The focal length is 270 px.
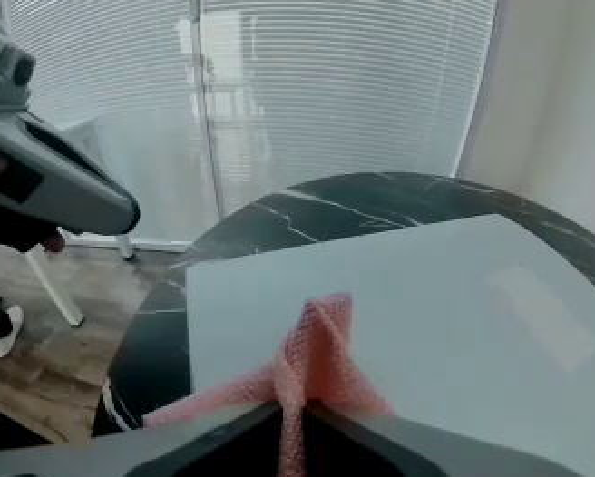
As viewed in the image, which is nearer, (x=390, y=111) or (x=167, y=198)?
(x=390, y=111)

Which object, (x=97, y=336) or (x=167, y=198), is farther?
(x=167, y=198)

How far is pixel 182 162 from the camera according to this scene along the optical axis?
3.926ft

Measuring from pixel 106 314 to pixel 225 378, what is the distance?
4.316 feet

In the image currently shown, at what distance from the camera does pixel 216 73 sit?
0.983 metres

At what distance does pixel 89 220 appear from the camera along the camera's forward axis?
13.0 centimetres

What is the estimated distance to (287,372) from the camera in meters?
0.105

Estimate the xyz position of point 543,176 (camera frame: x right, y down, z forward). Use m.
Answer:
(0.989, -0.273, 0.885)

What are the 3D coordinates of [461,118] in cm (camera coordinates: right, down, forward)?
(66.5, -50.2, 99.1)

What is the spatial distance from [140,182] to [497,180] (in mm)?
1678

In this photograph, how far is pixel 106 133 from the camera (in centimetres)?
111.9

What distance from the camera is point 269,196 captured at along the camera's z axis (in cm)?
41.8

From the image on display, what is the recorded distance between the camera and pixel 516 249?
214 millimetres

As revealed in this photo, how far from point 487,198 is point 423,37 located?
0.782 meters

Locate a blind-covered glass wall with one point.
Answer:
(263,4)

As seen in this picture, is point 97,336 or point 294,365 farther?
point 97,336

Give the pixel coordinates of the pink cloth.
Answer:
[311, 369]

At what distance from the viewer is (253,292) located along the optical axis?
0.164 meters

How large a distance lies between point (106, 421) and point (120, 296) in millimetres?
1275
